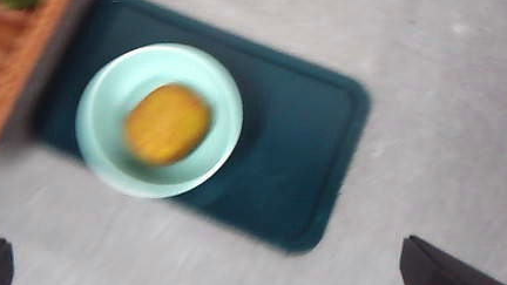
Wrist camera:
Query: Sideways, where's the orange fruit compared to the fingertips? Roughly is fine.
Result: 3cm to the left
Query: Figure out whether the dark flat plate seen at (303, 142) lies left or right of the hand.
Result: right
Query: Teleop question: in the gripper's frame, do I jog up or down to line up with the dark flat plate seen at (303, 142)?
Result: down
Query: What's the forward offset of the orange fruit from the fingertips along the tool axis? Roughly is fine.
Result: 28cm
